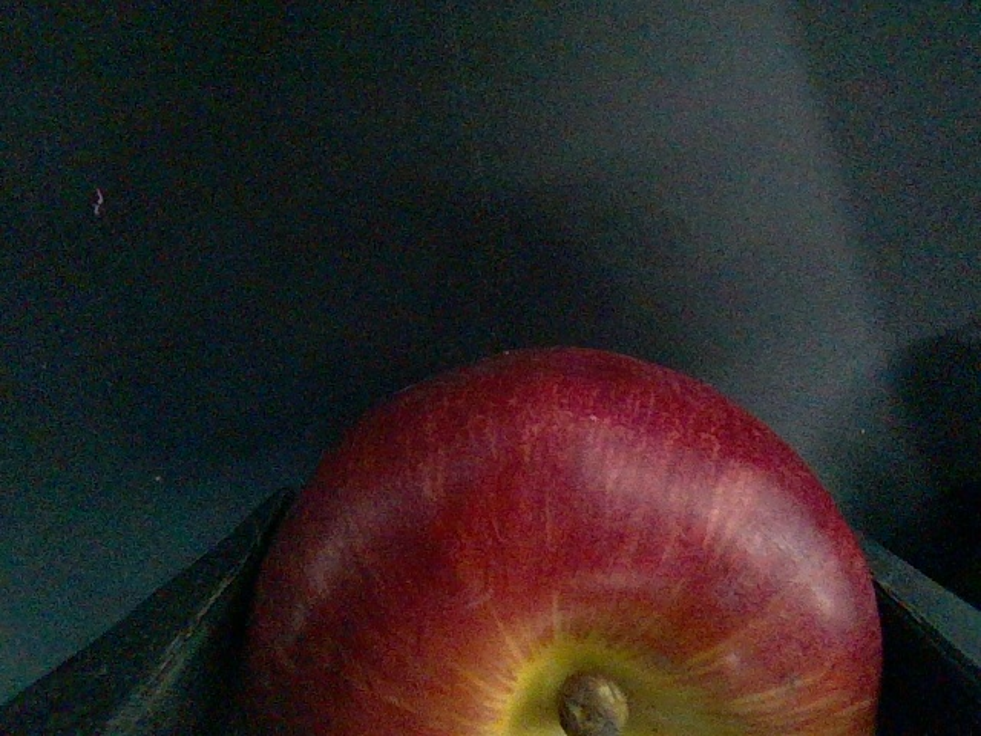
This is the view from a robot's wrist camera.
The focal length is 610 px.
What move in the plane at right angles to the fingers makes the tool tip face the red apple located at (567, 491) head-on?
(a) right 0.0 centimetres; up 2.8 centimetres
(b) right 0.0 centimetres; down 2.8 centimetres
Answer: (a) right 0.0 centimetres; up 2.8 centimetres
